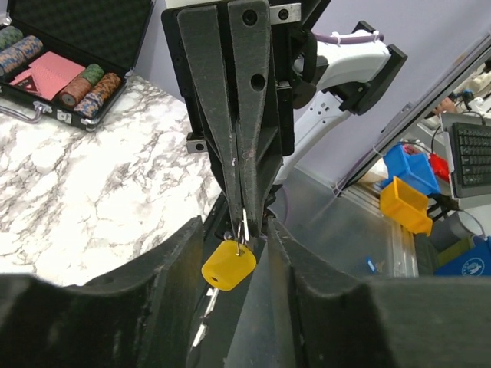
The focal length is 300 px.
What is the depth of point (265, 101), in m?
0.191
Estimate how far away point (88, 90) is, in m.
0.690
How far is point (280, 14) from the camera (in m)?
0.174
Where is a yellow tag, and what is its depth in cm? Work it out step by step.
Location: (225, 268)
Edge pixels: (214, 251), (242, 279)
Apparent size = √((242 − 214)² + (279 − 251)²) = 40 px
Actual size ≈ 2.2 cm
Depth = focal length × actual size / apparent size = 300 × 2.2 / 40 = 16.5 cm
